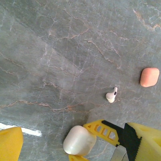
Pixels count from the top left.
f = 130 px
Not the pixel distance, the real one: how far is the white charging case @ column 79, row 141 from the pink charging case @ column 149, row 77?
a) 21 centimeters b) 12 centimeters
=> a)
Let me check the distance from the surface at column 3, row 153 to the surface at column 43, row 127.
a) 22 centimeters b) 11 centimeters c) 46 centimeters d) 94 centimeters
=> b)
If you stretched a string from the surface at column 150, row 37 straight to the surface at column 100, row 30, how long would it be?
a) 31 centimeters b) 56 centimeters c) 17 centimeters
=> c)
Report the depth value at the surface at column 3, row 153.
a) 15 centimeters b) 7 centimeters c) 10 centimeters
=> b)
